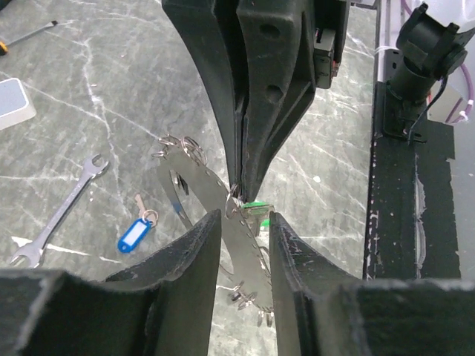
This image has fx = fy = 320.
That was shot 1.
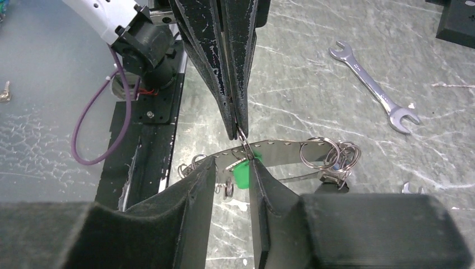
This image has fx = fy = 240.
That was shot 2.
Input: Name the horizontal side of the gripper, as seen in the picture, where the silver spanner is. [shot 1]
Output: Left
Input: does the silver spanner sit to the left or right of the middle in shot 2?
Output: Right
